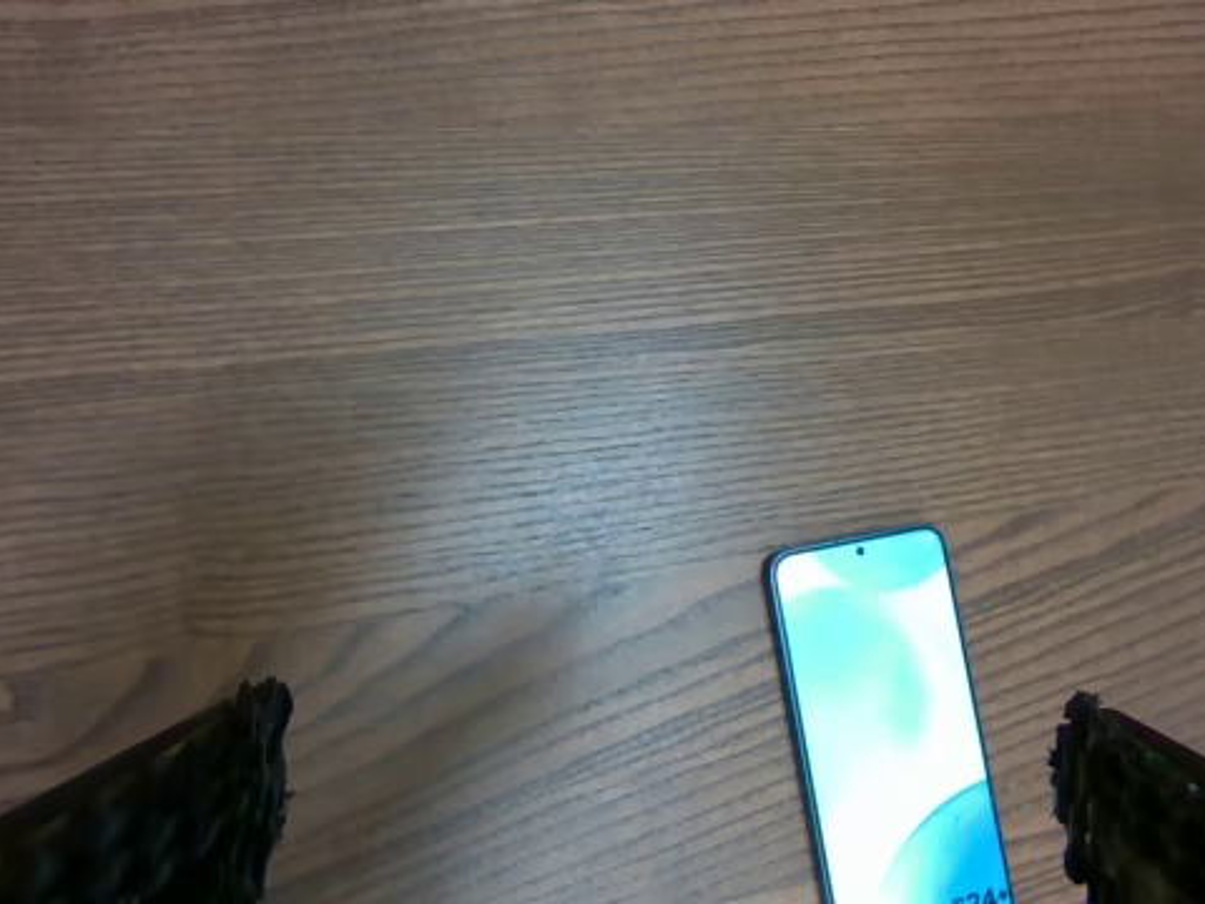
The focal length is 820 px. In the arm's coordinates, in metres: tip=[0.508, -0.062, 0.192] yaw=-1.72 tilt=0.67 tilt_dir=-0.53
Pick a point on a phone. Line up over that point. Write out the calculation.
Phone: at (897, 789)
Spot straight below the gripper: (514, 637)
Offset right in the picture ≈ 0.143 m
Offset up in the picture ≈ -0.057 m
Picture right, in the arm's axes = (cos(yaw), sin(yaw)) = (cos(-1.72), sin(-1.72)) = (-0.149, -0.989)
Picture up, in the arm's axes = (-sin(yaw), cos(yaw)) = (0.989, -0.149)
Move = offset right · picture right + offset up · picture up = 0.143 · (-0.149, -0.989) + (-0.057) · (0.989, -0.149) = (-0.078, -0.133) m
Goal = tip + move = (0.508, -0.062) + (-0.078, -0.133) = (0.430, -0.195) m
Distance to move = √((-0.078)² + (-0.133)²) = 0.154 m
Lined up before moving (within 0.02 m)? 0.154 ≥ 0.02, so no
